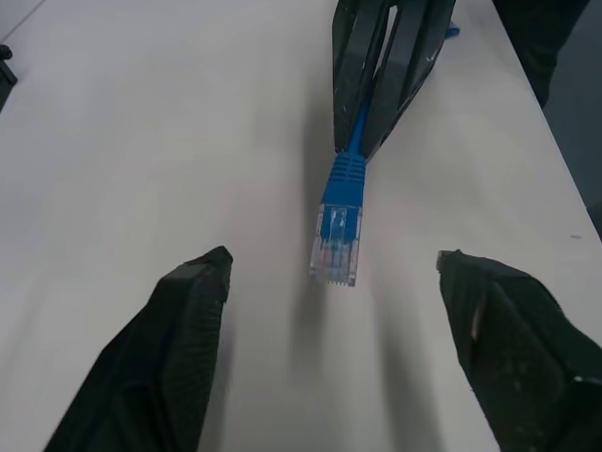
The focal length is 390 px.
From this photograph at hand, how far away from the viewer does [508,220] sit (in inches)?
6.83

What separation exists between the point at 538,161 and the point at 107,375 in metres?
0.209

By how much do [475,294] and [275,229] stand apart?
0.364 ft

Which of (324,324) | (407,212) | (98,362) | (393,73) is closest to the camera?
(98,362)

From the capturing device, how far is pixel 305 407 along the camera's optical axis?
0.132 meters

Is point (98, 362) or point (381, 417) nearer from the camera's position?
point (98, 362)

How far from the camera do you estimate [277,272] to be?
16.5 centimetres

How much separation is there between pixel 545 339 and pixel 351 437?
0.085 meters

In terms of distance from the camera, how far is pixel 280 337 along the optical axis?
0.484ft

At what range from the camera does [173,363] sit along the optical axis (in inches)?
2.46

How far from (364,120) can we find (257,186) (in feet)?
0.284

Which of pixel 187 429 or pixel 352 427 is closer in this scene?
pixel 187 429

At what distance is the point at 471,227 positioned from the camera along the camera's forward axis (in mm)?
172

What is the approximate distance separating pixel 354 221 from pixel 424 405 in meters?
0.073

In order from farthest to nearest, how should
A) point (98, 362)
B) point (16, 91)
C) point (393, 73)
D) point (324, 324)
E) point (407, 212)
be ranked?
point (16, 91), point (407, 212), point (324, 324), point (393, 73), point (98, 362)

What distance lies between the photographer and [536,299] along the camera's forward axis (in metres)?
0.069

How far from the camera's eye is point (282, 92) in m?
0.241

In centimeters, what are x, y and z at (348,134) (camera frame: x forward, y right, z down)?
(11.8, 1.5, -2.8)

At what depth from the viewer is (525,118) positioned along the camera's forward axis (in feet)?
0.700

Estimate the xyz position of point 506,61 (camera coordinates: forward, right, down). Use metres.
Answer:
(0.248, 0.133, -0.107)

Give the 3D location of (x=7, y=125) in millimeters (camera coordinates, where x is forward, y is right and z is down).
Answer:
(252, -192, -66)

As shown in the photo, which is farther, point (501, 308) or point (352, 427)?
point (352, 427)

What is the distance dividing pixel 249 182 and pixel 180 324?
138mm
